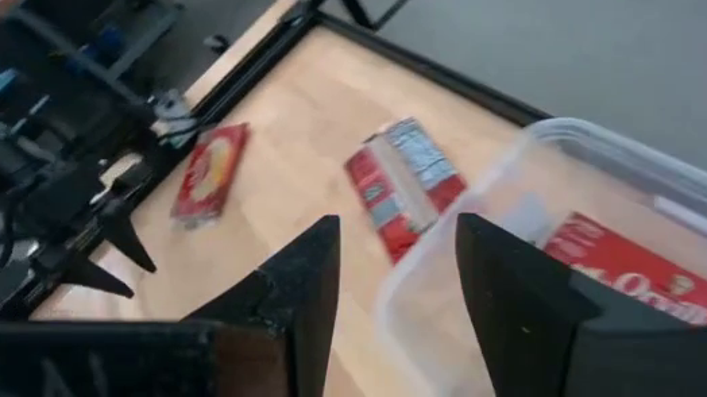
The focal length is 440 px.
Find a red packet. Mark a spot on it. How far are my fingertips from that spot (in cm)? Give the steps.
Where the fingertips would meet: pixel (395, 232), depth ≈ 10.9 cm
Red packet: pixel (215, 155), depth ≈ 69.5 cm
Forward = object depth - fingertip depth = 69.5 - 10.9 = 58.6 cm
Right of the fingertips ≈ -23.1 cm
Down from the fingertips ≈ -2.2 cm
Distance = √(forward² + right² + down²) = √(58.6² + (-23.1)² + (-2.2)²) = 63.0 cm
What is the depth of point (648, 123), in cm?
122.6
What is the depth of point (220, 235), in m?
0.606
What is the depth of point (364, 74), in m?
0.638
